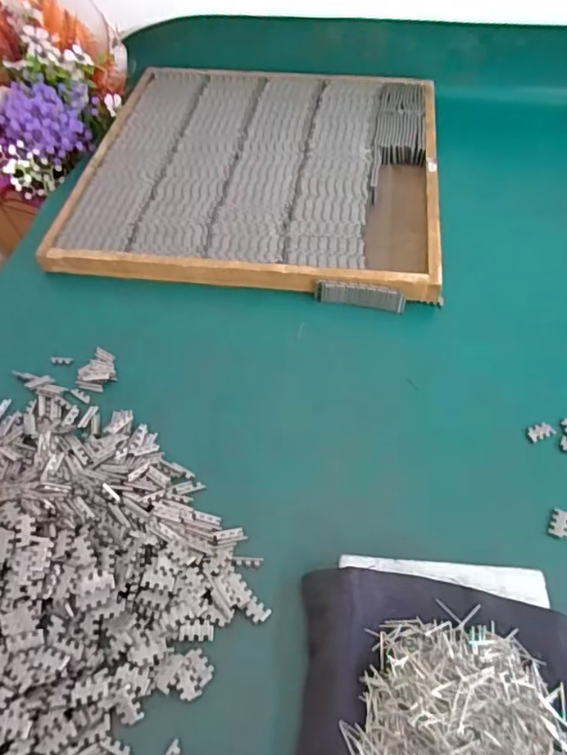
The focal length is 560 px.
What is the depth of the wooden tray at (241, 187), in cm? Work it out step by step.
Opposite edges: (36, 251), (443, 268)
Actual size ≈ 48.6 cm
Size in pixels = √((443 − 36)² + (268 − 251)²) = 407 px
Distance from the camera = focal length × actual size ÷ size in pixels = 560 × 48.6 ÷ 407 = 66.9 cm
